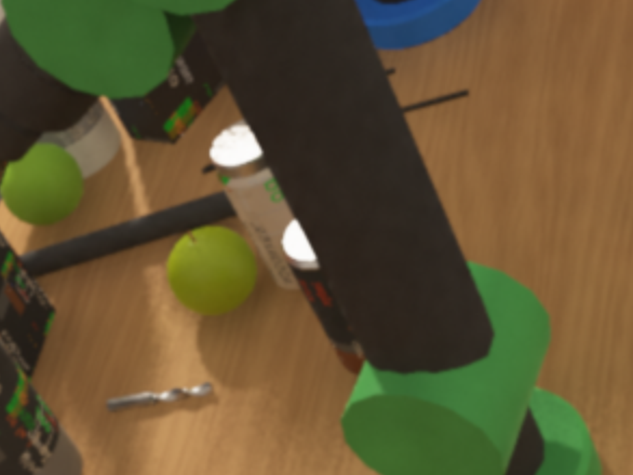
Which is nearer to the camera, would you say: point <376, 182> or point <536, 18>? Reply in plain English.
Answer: Point <376, 182> is closest.
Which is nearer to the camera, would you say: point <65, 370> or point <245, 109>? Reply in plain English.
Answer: Point <245, 109> is closest.
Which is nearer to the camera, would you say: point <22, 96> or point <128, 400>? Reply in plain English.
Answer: Point <22, 96> is closest.
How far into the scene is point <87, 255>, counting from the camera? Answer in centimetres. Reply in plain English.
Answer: 131.7 cm.
